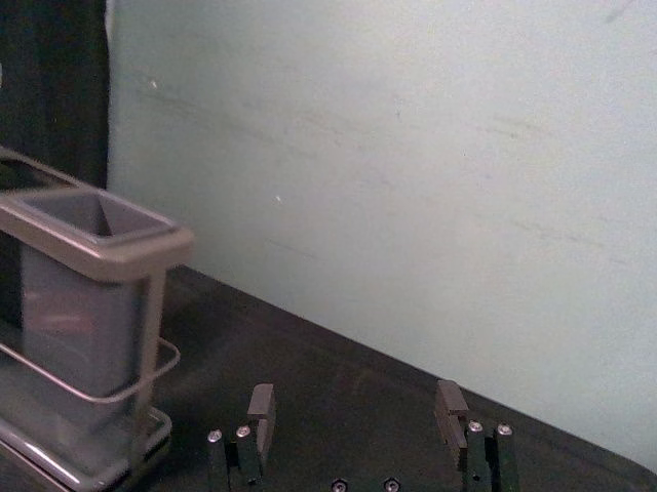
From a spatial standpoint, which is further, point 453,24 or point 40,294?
point 453,24

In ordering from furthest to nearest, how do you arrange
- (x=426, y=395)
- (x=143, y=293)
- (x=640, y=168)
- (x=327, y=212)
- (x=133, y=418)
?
(x=327, y=212)
(x=640, y=168)
(x=426, y=395)
(x=133, y=418)
(x=143, y=293)

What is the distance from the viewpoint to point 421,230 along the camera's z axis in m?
0.71

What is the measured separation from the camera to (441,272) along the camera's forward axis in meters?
0.71

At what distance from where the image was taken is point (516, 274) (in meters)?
0.67

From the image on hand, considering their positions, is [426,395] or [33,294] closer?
[33,294]

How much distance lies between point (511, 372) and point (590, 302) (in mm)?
180

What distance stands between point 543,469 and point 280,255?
571mm

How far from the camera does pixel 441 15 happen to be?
61.0 centimetres

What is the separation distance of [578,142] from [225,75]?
0.61 metres

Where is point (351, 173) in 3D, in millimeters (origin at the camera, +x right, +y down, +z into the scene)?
(43, -131, 723)

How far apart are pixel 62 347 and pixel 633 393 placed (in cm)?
80.2

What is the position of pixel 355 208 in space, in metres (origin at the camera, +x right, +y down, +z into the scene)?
(0.051, -0.070, 0.737)

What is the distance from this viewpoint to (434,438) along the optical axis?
35.5 cm

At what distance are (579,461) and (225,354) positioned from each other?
0.34 metres

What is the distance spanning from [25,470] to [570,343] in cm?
72.7

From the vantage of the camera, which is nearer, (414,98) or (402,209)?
(414,98)

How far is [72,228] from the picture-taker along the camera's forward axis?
180 mm

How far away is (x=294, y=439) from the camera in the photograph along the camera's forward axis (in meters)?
0.32

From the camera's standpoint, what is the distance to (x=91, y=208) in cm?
23.1

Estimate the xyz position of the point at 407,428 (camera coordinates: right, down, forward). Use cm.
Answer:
(7.0, 16.2, 35.7)

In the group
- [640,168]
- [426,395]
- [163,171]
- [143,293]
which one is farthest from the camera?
[163,171]

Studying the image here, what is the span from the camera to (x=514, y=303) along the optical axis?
68.4 cm
